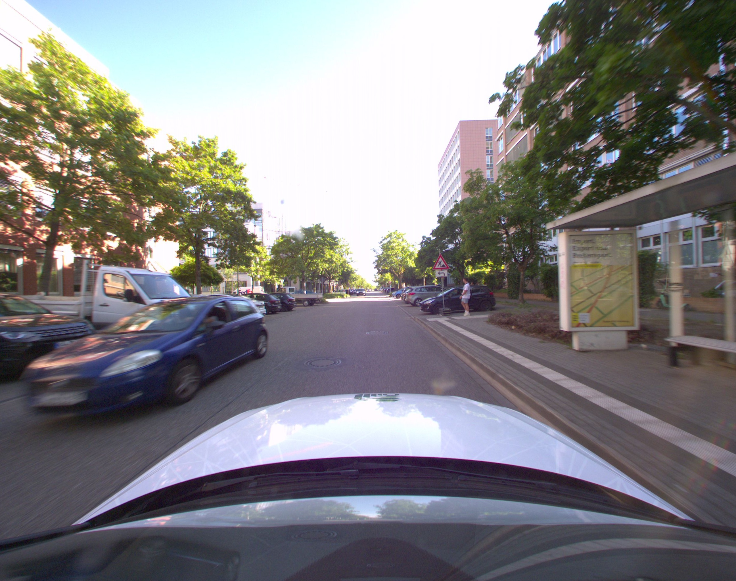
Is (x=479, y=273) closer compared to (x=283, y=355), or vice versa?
(x=283, y=355)

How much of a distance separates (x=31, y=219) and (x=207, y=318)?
18.1m

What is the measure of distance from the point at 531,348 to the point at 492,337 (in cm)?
143

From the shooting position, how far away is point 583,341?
5.25 meters

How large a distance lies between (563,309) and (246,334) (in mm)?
6257

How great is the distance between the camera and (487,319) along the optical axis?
1030 cm

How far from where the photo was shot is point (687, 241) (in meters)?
15.3

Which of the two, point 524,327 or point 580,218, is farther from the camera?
point 524,327

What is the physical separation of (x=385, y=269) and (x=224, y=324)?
59.0m

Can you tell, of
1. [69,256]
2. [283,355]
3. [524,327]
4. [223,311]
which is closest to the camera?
[223,311]

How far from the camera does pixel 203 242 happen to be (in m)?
21.3

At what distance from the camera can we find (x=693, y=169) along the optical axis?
2906 mm

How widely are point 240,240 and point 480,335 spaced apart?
1807 centimetres

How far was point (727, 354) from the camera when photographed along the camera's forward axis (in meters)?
3.96

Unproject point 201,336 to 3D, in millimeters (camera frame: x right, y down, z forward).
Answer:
(-2717, 750, 4363)

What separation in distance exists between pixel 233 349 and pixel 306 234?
99.6 ft

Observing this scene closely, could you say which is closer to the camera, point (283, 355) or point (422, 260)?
point (283, 355)

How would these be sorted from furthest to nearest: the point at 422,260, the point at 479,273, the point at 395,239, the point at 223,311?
the point at 395,239 > the point at 479,273 > the point at 422,260 > the point at 223,311

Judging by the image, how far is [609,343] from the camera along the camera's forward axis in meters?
5.24

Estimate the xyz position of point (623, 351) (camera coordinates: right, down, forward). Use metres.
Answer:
(4.57, 1.13, 5.02)

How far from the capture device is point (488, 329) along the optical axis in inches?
323

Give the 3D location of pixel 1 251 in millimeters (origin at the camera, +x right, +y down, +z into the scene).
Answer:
(-18150, -1814, 13440)

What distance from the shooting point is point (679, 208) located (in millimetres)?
4244
